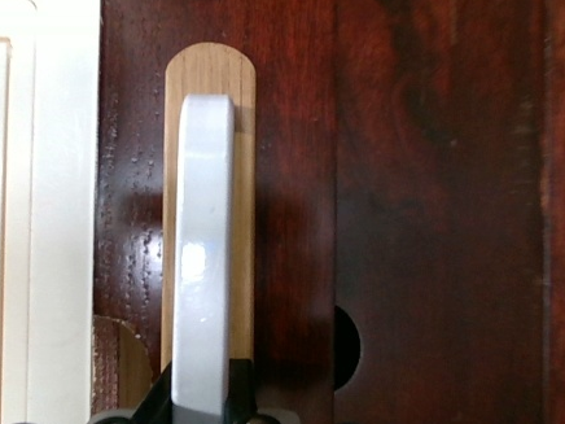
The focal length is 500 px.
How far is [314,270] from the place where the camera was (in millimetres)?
165

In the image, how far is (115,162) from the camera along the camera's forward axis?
0.16m

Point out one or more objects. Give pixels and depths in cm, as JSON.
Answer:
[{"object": "handle", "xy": [205, 272], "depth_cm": 12.7}]

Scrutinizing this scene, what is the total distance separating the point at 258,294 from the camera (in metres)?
0.16

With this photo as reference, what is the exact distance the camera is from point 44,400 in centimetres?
21.5

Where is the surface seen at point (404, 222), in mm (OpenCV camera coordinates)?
(51, 4, 219)

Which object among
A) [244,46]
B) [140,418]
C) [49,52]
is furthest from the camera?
[49,52]

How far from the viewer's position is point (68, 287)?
0.703 feet

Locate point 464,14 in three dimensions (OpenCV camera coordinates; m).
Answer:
(0.077, -0.084, 0.219)

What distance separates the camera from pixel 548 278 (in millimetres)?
224

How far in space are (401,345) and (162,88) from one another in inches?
5.70

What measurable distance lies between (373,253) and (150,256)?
9.9 centimetres

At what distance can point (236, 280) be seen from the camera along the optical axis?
14.6cm

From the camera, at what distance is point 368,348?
220 mm

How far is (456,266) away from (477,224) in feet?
0.07

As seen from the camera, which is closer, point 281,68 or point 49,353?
point 281,68

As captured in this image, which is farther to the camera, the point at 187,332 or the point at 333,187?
the point at 333,187
